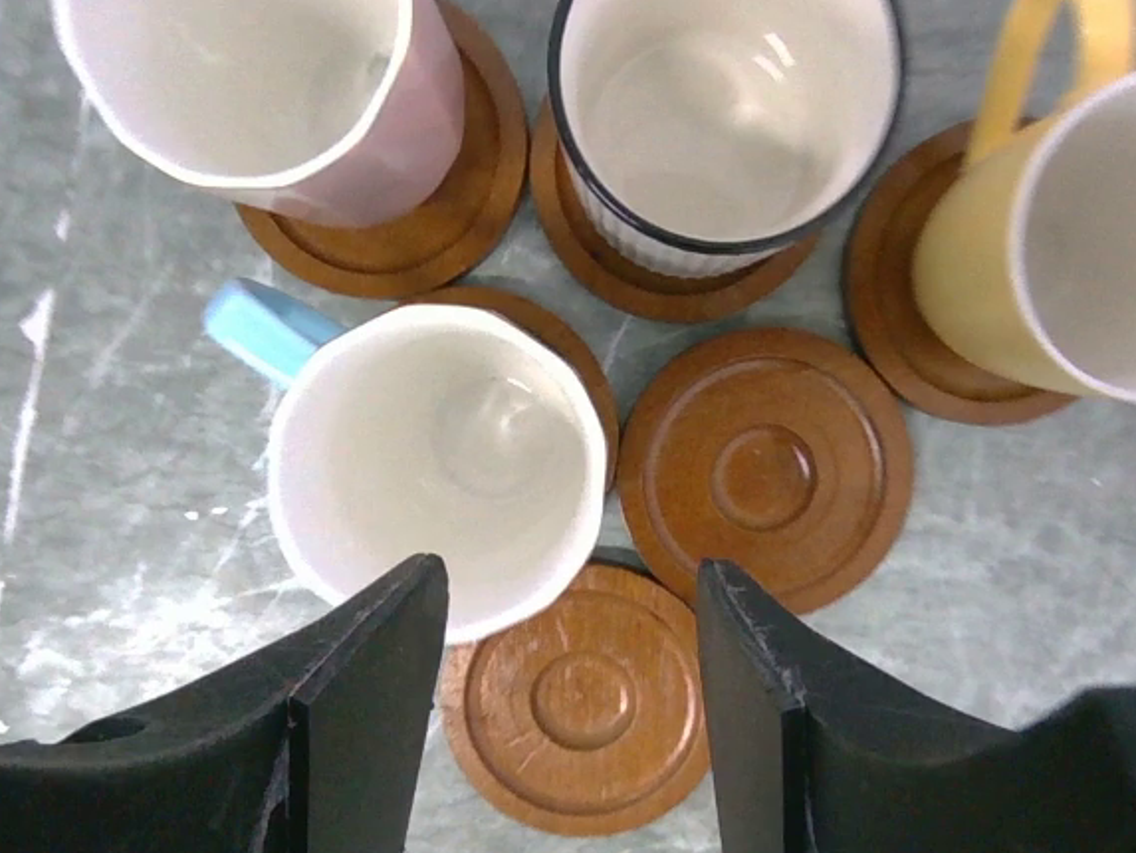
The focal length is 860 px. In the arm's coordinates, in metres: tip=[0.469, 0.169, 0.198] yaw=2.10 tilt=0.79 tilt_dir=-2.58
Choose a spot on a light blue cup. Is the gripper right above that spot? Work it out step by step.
Light blue cup: at (423, 371)
Spot straight below the gripper: (589, 523)
Offset right in the picture ≈ -0.046 m
Offset up in the picture ≈ 0.037 m
Picture right, in the arm's axes = (cos(yaw), sin(yaw)) = (cos(2.10), sin(2.10)) = (-0.505, 0.863)
Picture up, in the arm's axes = (-sin(yaw), cos(yaw)) = (-0.863, -0.505)
Move = offset right × picture right + offset up × picture up = -0.046 × (-0.505, 0.863) + 0.037 × (-0.863, -0.505) = (-0.009, -0.058) m
Goal = tip + move = (0.469, 0.169) + (-0.009, -0.058) = (0.460, 0.111) m
Distance to move = √((-0.009)² + (-0.058)²) = 0.059 m
Lined up (within 0.02 m)? 0.059 ≥ 0.02, so no
